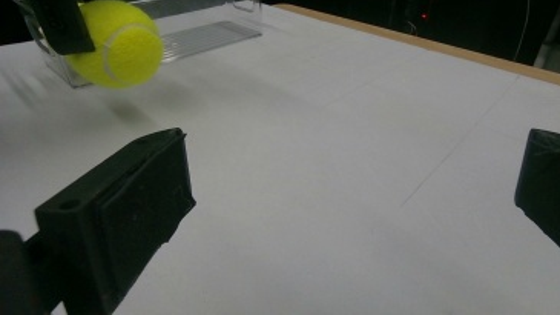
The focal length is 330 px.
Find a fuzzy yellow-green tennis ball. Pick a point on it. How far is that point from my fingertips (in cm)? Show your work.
Where the fingertips would meet: at (351, 149), depth: about 11.2 cm
Fuzzy yellow-green tennis ball: at (120, 65), depth: about 24.3 cm
Ahead = object depth - fingertip depth = 24.3 - 11.2 = 13.1 cm
Right of the fingertips: about -15.9 cm
Down from the fingertips: about -5.4 cm
Total distance = sqrt(ahead^2 + right^2 + down^2) = sqrt(13.1^2 + (-15.9)^2 + (-5.4)^2) = 21.3 cm
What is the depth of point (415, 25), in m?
1.720
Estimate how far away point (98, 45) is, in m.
0.231
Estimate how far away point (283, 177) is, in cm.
23.1
